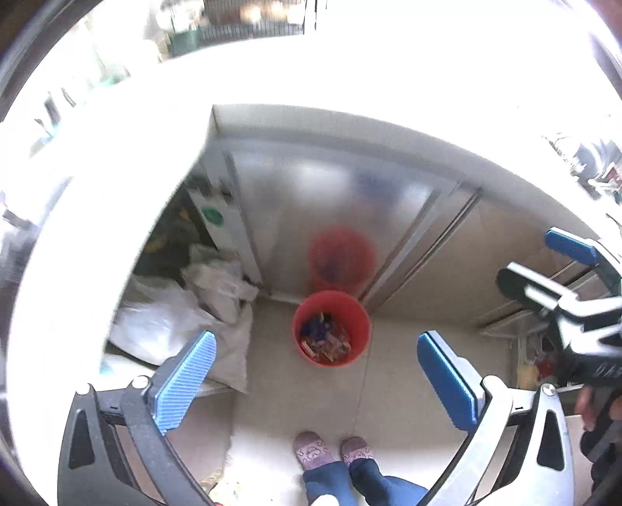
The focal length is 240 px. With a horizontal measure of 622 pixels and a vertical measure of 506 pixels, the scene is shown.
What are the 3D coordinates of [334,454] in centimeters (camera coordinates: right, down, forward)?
(6.7, 64.2, 59.2)

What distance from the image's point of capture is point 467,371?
0.067 meters

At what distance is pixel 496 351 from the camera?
764 millimetres

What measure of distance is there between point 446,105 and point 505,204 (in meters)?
0.150

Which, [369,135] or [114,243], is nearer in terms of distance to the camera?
[114,243]

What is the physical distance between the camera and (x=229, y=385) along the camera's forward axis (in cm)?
56.9

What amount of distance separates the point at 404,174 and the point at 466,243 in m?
0.187

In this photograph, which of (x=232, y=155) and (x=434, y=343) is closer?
(x=434, y=343)

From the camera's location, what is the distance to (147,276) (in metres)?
0.419

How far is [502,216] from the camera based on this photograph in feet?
0.815

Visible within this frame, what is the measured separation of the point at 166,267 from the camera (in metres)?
0.474

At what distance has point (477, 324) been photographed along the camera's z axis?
0.728 metres

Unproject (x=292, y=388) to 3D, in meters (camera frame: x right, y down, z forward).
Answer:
(-0.070, 0.416, 0.693)

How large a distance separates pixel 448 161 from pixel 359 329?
0.535 m

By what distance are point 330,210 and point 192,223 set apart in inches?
13.20

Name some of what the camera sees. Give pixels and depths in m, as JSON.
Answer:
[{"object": "shiny metal door", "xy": [331, 195], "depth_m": 0.312}, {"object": "tiled floor", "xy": [393, 389], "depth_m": 0.706}]

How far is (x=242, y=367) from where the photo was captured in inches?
24.42

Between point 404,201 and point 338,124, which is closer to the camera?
point 338,124
